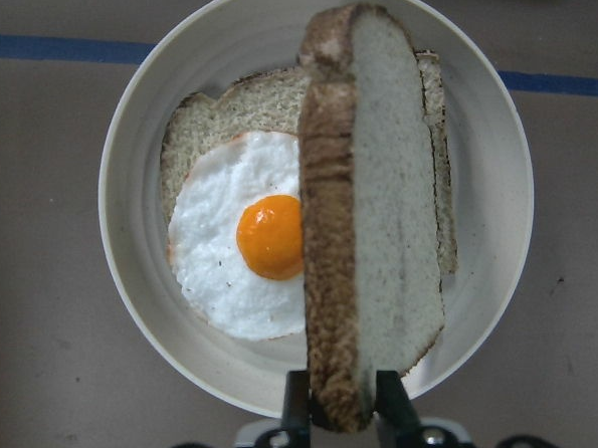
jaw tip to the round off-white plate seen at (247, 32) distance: 15.6 centimetres.
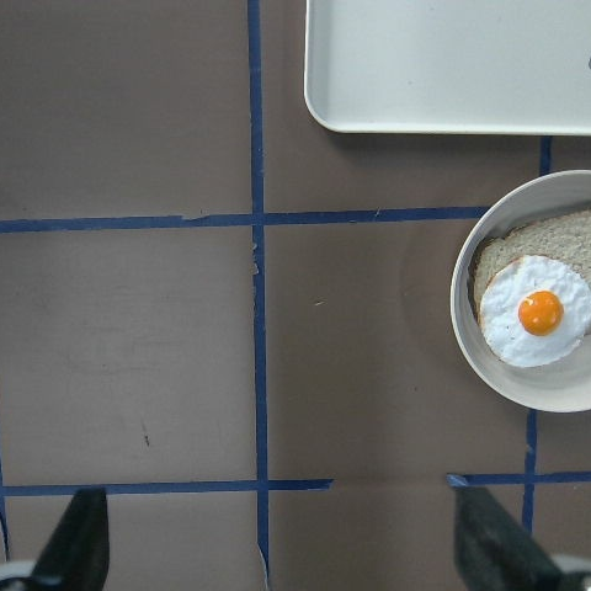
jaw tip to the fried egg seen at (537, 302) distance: 38.1 centimetres.
